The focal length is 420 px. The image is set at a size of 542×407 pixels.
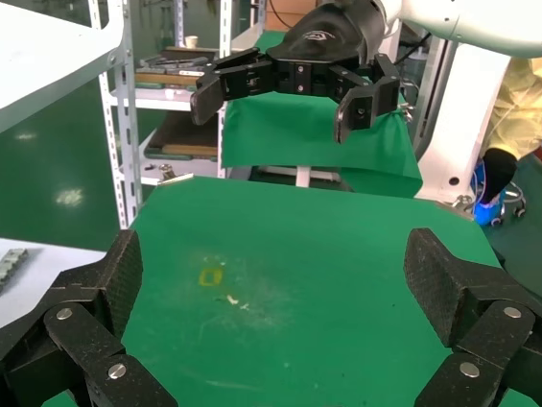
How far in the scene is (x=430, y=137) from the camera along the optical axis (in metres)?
1.75

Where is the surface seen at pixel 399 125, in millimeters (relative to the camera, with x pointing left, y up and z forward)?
(-370, 226, 1242)

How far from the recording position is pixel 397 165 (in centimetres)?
127.0

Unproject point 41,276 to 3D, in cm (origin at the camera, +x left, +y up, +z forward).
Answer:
(39.0, -12.5, 67.9)

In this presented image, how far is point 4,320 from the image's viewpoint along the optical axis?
0.59m

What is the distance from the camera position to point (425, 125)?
67.69 inches

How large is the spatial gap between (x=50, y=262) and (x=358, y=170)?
3.053 feet

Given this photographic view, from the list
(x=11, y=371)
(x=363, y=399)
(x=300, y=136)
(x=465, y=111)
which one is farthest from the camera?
(x=465, y=111)

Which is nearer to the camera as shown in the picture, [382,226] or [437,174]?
[382,226]

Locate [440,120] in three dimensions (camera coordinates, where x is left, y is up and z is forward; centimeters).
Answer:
(-67.4, 33.0, 172.0)

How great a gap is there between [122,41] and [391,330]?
0.53 m

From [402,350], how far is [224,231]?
12.08 inches

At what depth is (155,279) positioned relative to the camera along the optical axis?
21.64 inches

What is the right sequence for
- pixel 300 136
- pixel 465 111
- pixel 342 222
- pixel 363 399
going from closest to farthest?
1. pixel 363 399
2. pixel 342 222
3. pixel 300 136
4. pixel 465 111

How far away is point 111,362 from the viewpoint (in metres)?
0.09

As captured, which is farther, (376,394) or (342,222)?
(342,222)

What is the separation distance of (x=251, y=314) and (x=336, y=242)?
204 millimetres

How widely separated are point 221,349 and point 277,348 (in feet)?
0.21

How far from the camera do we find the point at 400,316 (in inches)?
21.22

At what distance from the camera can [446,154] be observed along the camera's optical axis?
5.817ft

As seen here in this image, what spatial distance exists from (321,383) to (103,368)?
1.315 ft

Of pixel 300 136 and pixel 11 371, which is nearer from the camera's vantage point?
pixel 11 371

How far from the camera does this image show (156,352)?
45.3 cm
